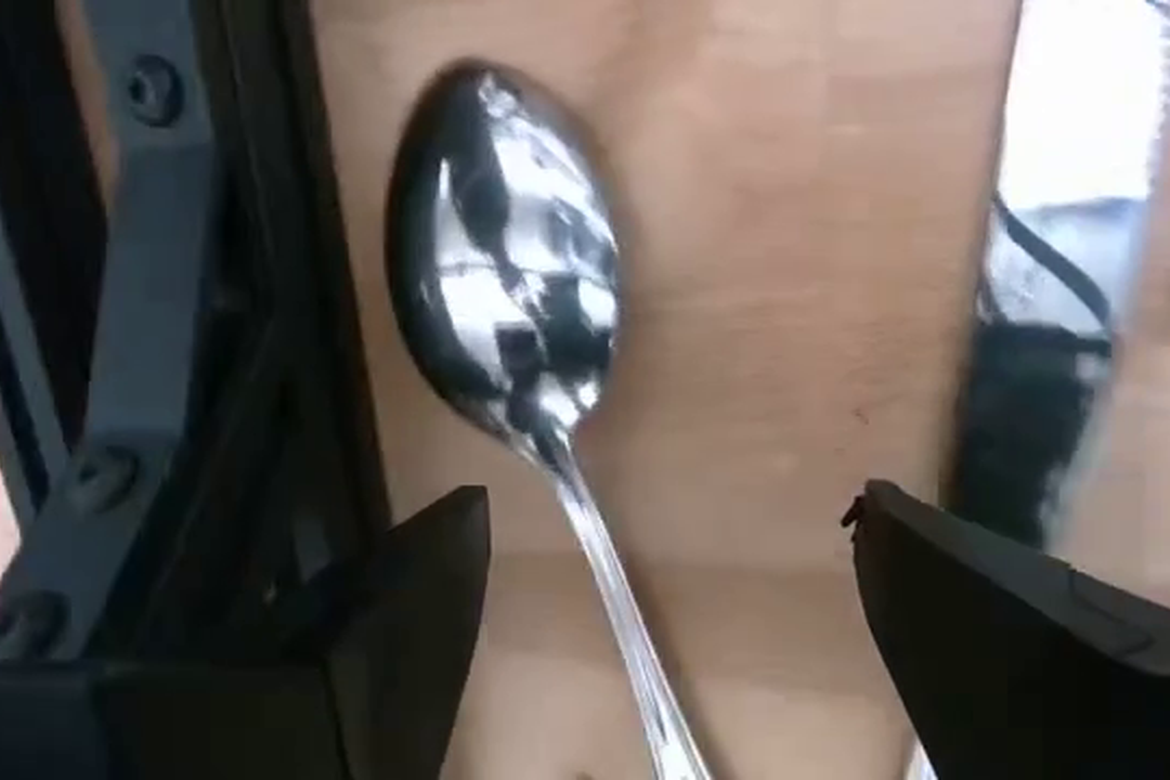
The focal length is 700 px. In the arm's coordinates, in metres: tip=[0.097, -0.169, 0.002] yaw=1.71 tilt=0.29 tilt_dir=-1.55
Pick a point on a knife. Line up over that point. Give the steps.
Knife: at (1056, 261)
Going straight down, the gripper lands at: (677, 484)
Gap right in the picture ~ 0.052 m
Gap up in the picture ~ 0.039 m
Picture right, in the arm's axes = (cos(yaw), sin(yaw)) = (cos(1.71), sin(1.71)) = (-0.139, 0.990)
Picture up, in the arm's axes = (-sin(yaw), cos(yaw)) = (-0.990, -0.139)
Move = gap right * picture right + gap up * picture up = 0.052 * (-0.139, 0.990) + 0.039 * (-0.990, -0.139) = (-0.046, 0.046) m
Target = tip + move = (0.097, -0.169) + (-0.046, 0.046) = (0.051, -0.123) m
Length of the move = sqrt((-0.046)**2 + 0.046**2) = 0.065 m
Lined up before moving (within 0.02 m)? 0.065 >= 0.02, so no
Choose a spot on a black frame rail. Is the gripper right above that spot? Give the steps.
Black frame rail: at (159, 326)
Going straight down, the gripper lands at: (677, 484)
Gap right in the picture ~ -0.067 m
Gap up in the picture ~ 0.033 m
Picture right, in the arm's axes = (cos(yaw), sin(yaw)) = (cos(1.71), sin(1.71)) = (-0.139, 0.990)
Picture up, in the arm's axes = (-sin(yaw), cos(yaw)) = (-0.990, -0.139)
Move = gap right * picture right + gap up * picture up = -0.067 * (-0.139, 0.990) + 0.033 * (-0.990, -0.139) = (-0.023, -0.071) m
Target = tip + move = (0.097, -0.169) + (-0.023, -0.071) = (0.074, -0.240) m
Length of the move = sqrt((-0.023)**2 + (-0.071)**2) = 0.075 m
Lined up (within 0.02 m)? 0.075 >= 0.02, so no
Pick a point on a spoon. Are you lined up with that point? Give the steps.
Spoon: at (508, 269)
Going straight down, the gripper lands at: (677, 484)
Gap right in the picture ~ -0.027 m
Gap up in the picture ~ 0.037 m
Picture right, in the arm's axes = (cos(yaw), sin(yaw)) = (cos(1.71), sin(1.71)) = (-0.139, 0.990)
Picture up, in the arm's axes = (-sin(yaw), cos(yaw)) = (-0.990, -0.139)
Move = gap right * picture right + gap up * picture up = -0.027 * (-0.139, 0.990) + 0.037 * (-0.990, -0.139) = (-0.033, -0.032) m
Target = tip + move = (0.097, -0.169) + (-0.033, -0.032) = (0.064, -0.201) m
Length of the move = sqrt((-0.033)**2 + (-0.032)**2) = 0.046 m
Lined up (within 0.02 m)? 0.046 >= 0.02, so no
